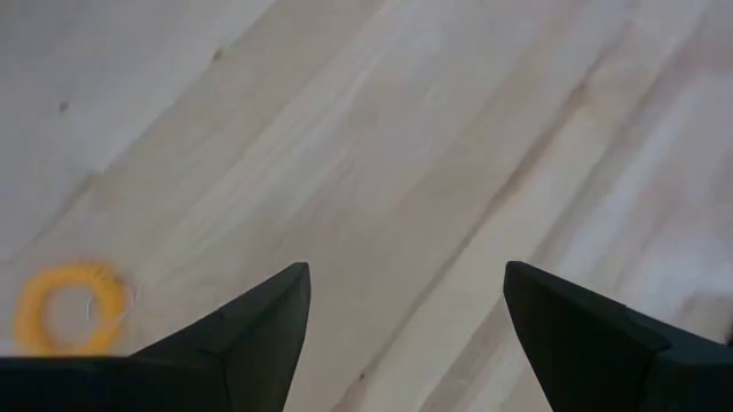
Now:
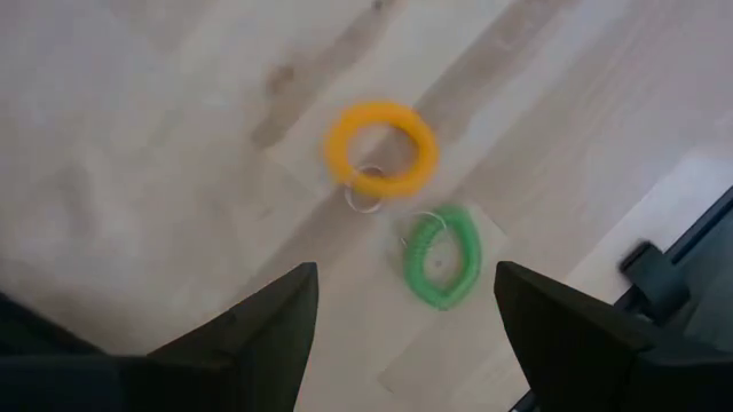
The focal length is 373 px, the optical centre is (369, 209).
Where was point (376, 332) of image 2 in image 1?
out of view
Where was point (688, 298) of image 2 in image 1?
out of view
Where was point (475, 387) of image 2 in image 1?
out of view
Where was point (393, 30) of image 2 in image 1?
[381, 396]
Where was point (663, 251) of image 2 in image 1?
out of view
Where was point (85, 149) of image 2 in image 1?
out of view
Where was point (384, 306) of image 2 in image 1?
out of view
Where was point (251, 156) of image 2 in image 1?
out of view
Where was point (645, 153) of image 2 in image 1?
out of view
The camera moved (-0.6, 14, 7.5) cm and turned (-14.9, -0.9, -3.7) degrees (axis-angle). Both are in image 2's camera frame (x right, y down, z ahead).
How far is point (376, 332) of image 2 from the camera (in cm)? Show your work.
Same point in image 1: out of view, so can't triangulate
Depth ≈ 21.8 cm
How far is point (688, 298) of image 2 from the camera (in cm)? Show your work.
Same point in image 1: out of view, so can't triangulate
Depth ≈ 25.0 cm
